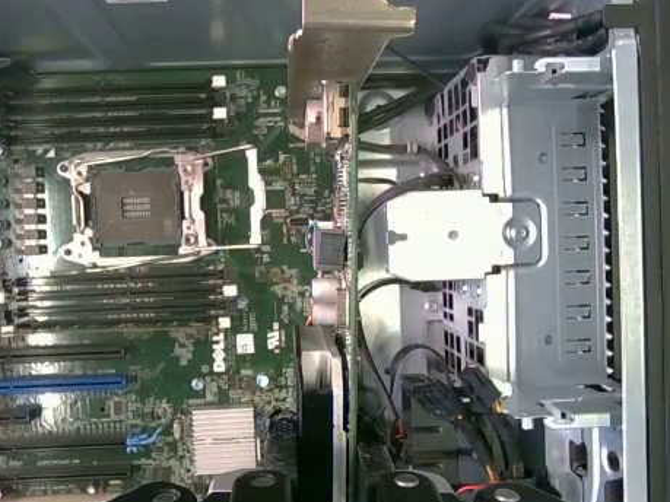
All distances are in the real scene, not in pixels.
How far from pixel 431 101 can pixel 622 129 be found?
0.569 ft

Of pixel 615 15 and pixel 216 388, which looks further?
pixel 216 388

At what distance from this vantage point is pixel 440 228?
316 millimetres

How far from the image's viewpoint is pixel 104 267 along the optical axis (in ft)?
1.23

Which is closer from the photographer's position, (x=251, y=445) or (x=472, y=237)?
(x=472, y=237)

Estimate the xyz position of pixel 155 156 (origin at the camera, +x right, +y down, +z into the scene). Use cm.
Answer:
(-12.0, -6.3, 37.8)

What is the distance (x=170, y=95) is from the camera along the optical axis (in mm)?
378

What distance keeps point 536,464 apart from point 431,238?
13.8 cm

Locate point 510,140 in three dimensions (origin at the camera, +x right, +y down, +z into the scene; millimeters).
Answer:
(95, -60, 320)

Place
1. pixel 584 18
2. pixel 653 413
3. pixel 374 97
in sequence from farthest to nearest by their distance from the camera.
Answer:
pixel 374 97
pixel 584 18
pixel 653 413

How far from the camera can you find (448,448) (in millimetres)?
322

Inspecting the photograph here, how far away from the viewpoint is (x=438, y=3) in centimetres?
29.1

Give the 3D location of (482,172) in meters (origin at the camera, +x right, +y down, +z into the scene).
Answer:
(0.081, -0.043, 0.322)

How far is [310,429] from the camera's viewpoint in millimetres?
131

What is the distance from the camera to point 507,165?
0.32 m

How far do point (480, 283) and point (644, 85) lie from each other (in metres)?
0.13

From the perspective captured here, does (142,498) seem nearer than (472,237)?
Yes

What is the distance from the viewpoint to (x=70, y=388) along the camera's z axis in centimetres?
37.2

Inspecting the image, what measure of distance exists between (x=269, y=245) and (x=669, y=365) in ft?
0.78

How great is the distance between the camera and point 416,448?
32.3cm

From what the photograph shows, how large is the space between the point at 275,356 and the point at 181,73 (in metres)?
0.20

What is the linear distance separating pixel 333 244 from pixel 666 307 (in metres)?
0.18

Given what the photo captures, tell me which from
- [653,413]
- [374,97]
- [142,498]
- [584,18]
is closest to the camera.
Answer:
[142,498]
